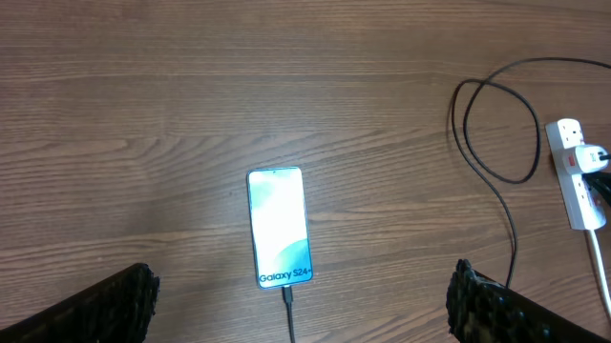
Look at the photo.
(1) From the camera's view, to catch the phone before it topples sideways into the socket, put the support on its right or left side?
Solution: right
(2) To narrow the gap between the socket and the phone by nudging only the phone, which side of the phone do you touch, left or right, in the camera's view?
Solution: left
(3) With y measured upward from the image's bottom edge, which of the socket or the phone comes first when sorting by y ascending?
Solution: the phone
